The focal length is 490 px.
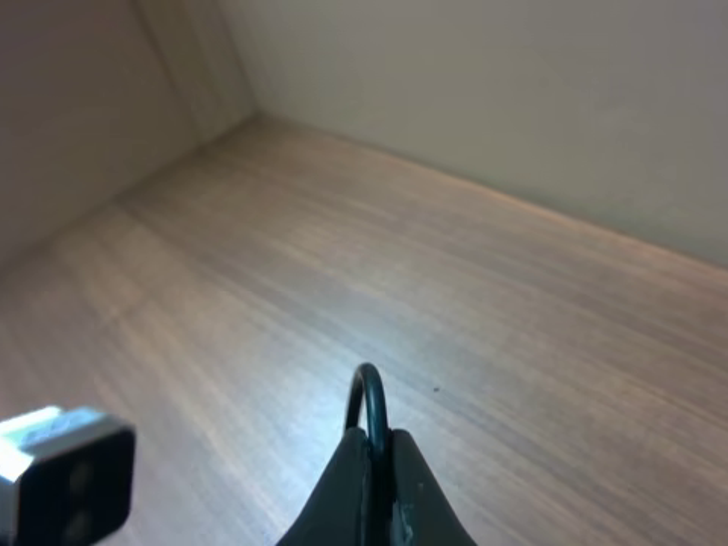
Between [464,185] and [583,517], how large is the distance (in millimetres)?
359

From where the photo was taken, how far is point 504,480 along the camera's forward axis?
12.54 inches

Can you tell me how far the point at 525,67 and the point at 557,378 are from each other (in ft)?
0.886

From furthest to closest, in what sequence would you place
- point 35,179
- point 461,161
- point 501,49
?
point 35,179, point 461,161, point 501,49

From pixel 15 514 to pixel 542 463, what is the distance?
28.5 centimetres

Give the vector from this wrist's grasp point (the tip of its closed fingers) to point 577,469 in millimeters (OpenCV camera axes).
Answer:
(135, 92, 217)

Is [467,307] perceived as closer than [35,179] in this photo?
Yes

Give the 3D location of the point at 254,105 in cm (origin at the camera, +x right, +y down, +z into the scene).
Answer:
(-18.0, -27.6, 81.3)

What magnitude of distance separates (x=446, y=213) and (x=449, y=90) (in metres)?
0.127

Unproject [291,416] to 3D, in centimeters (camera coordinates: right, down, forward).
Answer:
(-5.7, 11.3, 39.2)

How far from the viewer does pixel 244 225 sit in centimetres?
59.8

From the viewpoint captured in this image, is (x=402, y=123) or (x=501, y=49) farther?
(x=402, y=123)

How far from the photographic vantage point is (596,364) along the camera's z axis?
0.359 meters

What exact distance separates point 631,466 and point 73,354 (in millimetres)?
507

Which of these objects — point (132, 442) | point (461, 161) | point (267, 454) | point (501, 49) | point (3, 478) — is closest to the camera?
point (3, 478)

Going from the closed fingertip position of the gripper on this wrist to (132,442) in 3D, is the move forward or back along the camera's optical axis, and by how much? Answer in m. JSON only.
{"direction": "forward", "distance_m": 0.087}

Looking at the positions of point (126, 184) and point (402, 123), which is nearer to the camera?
point (402, 123)

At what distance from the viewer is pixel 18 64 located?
1.939 feet

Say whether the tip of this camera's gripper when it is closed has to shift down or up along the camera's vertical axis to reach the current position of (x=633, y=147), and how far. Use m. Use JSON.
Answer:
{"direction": "up", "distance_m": 0.139}

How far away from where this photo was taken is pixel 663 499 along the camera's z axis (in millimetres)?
287

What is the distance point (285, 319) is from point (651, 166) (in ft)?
1.141

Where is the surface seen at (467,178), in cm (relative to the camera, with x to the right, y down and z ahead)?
(12.0, -10.9, 56.3)

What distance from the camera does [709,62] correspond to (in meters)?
0.325

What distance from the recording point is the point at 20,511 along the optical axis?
14.6 cm

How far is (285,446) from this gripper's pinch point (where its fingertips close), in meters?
0.302

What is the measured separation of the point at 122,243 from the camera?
2.085ft

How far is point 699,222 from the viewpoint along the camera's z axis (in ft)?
1.301
